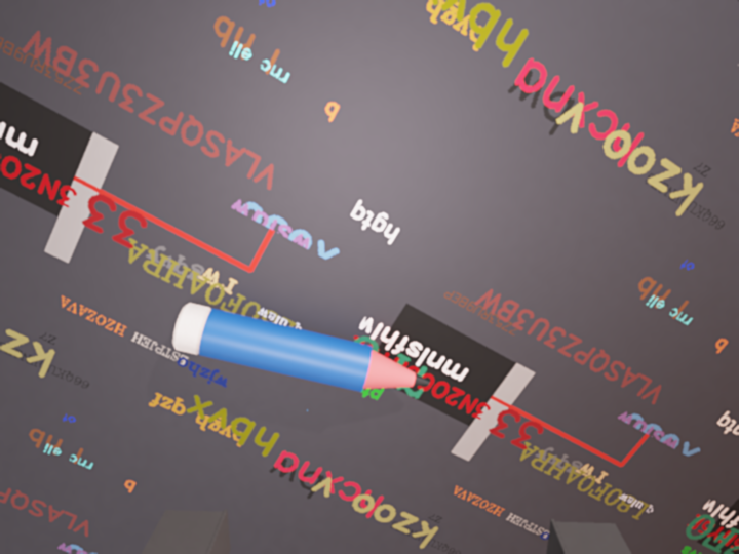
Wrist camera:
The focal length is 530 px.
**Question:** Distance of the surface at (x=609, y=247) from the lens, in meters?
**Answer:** The surface at (x=609, y=247) appears at a camera distance of 0.181 m.

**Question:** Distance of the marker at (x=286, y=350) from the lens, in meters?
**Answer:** The marker at (x=286, y=350) appears at a camera distance of 0.174 m.

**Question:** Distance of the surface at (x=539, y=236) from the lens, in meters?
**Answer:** The surface at (x=539, y=236) appears at a camera distance of 0.179 m.

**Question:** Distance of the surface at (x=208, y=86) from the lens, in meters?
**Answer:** The surface at (x=208, y=86) appears at a camera distance of 0.162 m.

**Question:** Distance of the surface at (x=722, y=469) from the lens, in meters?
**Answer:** The surface at (x=722, y=469) appears at a camera distance of 0.211 m.

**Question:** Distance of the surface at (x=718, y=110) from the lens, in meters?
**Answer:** The surface at (x=718, y=110) appears at a camera distance of 0.167 m.

